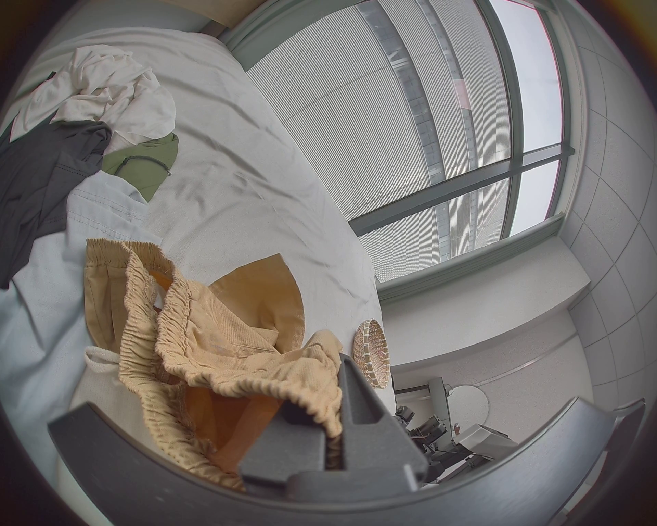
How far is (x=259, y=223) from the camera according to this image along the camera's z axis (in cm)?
40.1

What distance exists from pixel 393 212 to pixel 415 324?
1285mm

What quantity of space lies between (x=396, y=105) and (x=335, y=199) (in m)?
0.799

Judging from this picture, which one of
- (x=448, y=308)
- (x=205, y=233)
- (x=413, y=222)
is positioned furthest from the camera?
(x=448, y=308)

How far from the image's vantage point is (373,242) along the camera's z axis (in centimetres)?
160.4

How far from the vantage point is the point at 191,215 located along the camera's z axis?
24.6 centimetres

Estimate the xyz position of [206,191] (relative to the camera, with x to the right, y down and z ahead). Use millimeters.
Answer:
(-232, -137, 284)

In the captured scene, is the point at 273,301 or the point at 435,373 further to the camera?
the point at 435,373

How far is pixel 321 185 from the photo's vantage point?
41.49 inches

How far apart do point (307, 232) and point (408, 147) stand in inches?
40.85

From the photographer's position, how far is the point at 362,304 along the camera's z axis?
0.911m

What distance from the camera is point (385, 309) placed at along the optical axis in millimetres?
2107

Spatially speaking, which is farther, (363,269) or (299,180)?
(363,269)

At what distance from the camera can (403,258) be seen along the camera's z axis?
174.9 cm

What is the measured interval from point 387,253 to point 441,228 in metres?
0.571

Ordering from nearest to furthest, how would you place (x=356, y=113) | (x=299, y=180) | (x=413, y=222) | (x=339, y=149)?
(x=299, y=180), (x=356, y=113), (x=339, y=149), (x=413, y=222)

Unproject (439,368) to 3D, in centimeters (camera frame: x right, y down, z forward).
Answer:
(143.7, 135.6, 183.4)

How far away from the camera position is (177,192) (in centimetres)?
22.9

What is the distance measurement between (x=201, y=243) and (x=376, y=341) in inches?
30.28

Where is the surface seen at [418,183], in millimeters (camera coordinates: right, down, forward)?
(719, -635, 1242)

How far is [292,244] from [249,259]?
179 millimetres

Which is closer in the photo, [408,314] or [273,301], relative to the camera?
[273,301]

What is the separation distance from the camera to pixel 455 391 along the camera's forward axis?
164.7cm
